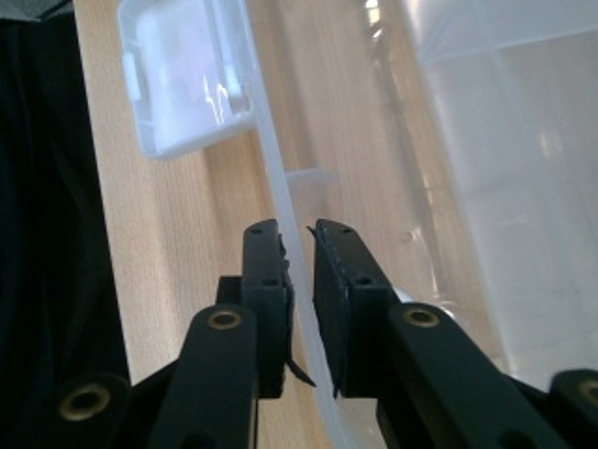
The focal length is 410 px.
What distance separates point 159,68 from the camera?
0.521ft

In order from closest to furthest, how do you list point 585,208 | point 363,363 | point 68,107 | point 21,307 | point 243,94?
point 363,363 → point 243,94 → point 21,307 → point 585,208 → point 68,107

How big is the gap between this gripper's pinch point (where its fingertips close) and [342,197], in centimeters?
11.9

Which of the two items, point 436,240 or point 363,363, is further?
point 436,240

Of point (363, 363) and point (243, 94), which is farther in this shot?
point (243, 94)

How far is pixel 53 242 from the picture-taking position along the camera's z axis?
239 mm

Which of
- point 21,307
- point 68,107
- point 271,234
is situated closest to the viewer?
point 271,234

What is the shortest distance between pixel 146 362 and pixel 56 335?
0.251 feet

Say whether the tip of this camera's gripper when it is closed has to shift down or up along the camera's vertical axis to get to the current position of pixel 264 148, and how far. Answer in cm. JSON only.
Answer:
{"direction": "up", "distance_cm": 2.9}

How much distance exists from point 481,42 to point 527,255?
12.8cm

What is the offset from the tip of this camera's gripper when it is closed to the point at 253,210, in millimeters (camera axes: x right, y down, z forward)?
(-24, -14, 108)

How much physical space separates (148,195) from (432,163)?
159mm

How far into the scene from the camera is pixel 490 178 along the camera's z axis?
0.239 meters

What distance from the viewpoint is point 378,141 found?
235 mm

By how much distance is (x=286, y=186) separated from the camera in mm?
104

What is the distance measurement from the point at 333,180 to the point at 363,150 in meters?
0.025

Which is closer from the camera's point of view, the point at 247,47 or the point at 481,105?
the point at 247,47

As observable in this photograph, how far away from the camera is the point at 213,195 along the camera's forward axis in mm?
219

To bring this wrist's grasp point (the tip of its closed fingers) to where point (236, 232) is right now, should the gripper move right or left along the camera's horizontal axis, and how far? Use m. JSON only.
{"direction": "left", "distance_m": 0.033}

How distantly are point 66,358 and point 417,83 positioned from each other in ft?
0.880

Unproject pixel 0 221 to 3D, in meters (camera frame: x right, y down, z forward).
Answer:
(-0.168, -0.002, 0.214)

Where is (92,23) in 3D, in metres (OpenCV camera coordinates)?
(-0.120, -0.117, 0.225)

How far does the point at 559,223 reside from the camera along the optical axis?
0.788ft

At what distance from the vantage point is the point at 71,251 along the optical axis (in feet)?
0.812

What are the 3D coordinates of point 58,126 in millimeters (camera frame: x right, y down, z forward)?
(-163, -67, 261)

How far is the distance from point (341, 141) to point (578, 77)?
150 millimetres

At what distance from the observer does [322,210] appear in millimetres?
224
